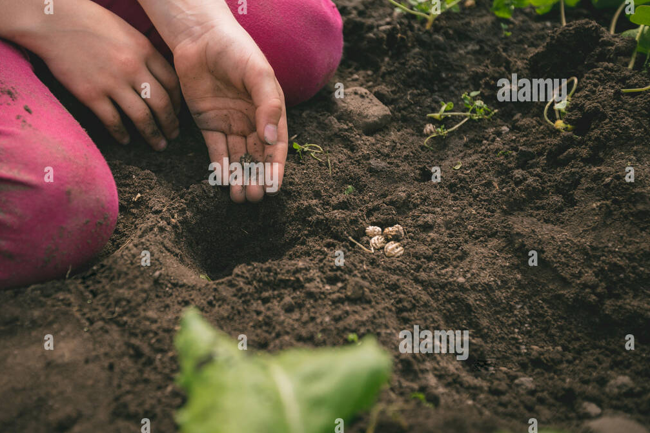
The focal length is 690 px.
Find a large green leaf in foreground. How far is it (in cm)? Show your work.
Position in the image: (270, 393)
Endpoints: (184, 390), (376, 394)
Span in the image = √((376 − 184)² + (394 − 390)²) = 192 px
Actual span ≈ 11.2 cm
Depth = focal length × actual span ÷ span in the image = 690 × 11.2 ÷ 192 = 40.2 cm
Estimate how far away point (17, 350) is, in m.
0.516
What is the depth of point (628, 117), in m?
0.647
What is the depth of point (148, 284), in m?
0.563
